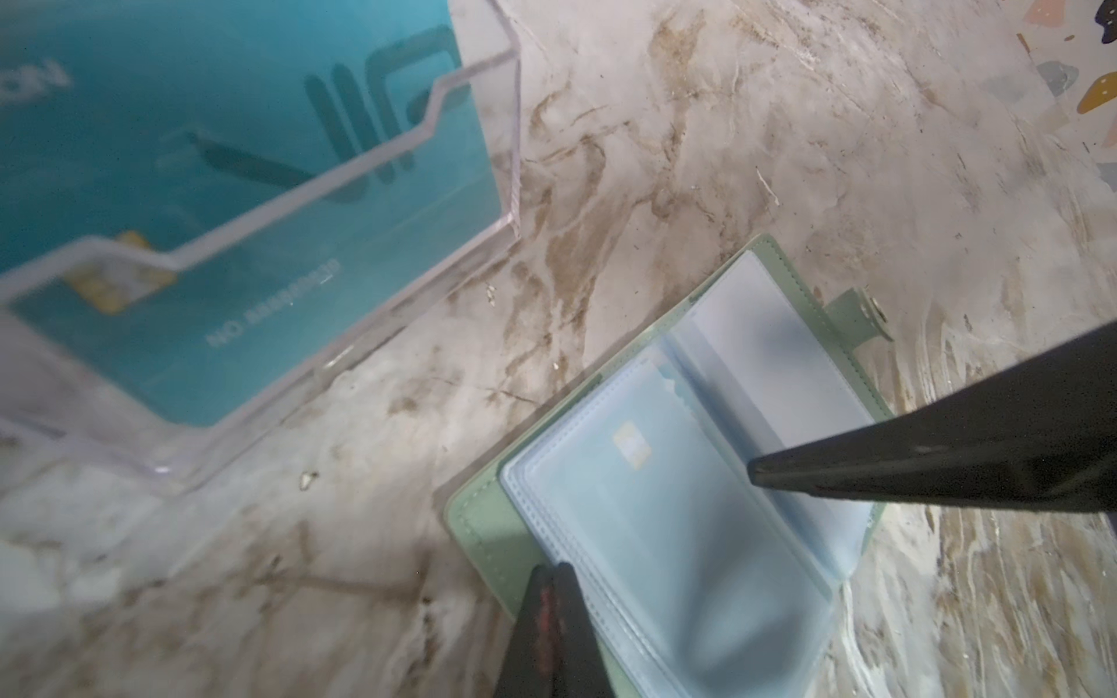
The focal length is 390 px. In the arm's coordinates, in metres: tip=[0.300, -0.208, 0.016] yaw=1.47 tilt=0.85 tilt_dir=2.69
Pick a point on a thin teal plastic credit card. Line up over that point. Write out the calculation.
Thin teal plastic credit card: pixel (176, 110)
Where the gripper would land: (536, 589)
Error right in the picture ≈ -0.073 m
Error up in the picture ≈ 0.072 m
Picture right, in the arm's axes = (cos(yaw), sin(yaw)) = (cos(1.47), sin(1.47)) = (0.101, 0.995)
Picture up, in the arm's axes = (-sin(yaw), cos(yaw)) = (-0.995, 0.101)
Move = error right · picture right + error up · picture up = -0.073 · (0.101, 0.995) + 0.072 · (-0.995, 0.101) = (-0.079, -0.065) m
New position = tip + move = (0.300, -0.208) + (-0.079, -0.065) = (0.221, -0.273) m
Length of the move = √((-0.079)² + (-0.065)²) = 0.102 m
Lined up already (within 0.02 m)? 0.102 ≥ 0.02, so no
